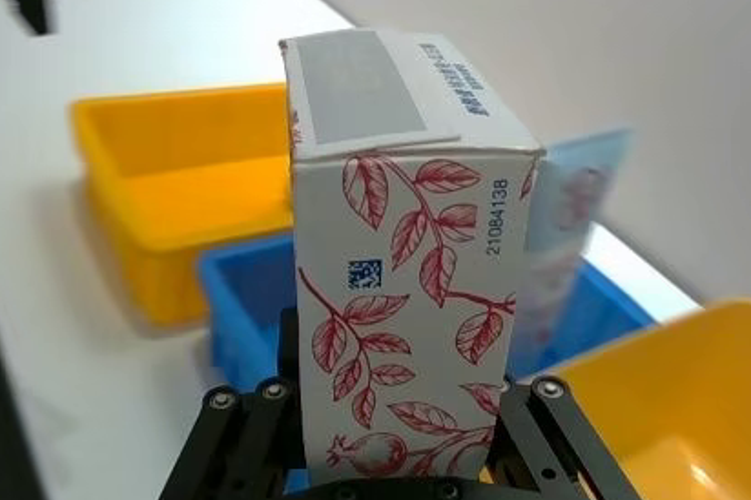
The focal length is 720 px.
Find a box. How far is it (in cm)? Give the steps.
Position in the image: (414, 163)
Opposite edges: (295, 259), (521, 248)
Size in the image = √((521 - 295)² + (259 - 248)²) = 226 px
Actual size ≈ 3.6 cm
Distance from the camera = focal length · actual size / size in the image = 720 · 3.6 / 226 = 11.5 cm
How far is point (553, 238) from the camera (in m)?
0.381
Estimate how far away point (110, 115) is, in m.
0.507
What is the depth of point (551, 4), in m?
0.622
